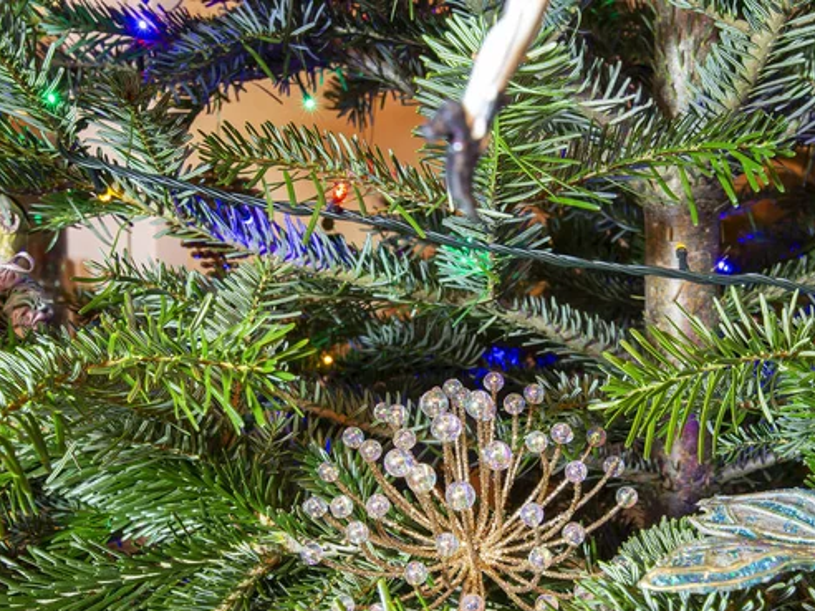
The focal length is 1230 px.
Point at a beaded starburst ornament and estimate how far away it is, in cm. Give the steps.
Position in the image: (466, 502)
Edge pixels: (300, 548), (631, 489)
Span in the image = √((631 − 300)² + (548 − 489)²) = 336 px
Physical span ≈ 11.5 cm
Distance from the camera = focal length × physical span / span in the image = 1230 × 11.5 / 336 = 42.1 cm
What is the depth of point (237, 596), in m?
0.428
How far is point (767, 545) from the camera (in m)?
0.354
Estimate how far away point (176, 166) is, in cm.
45.3
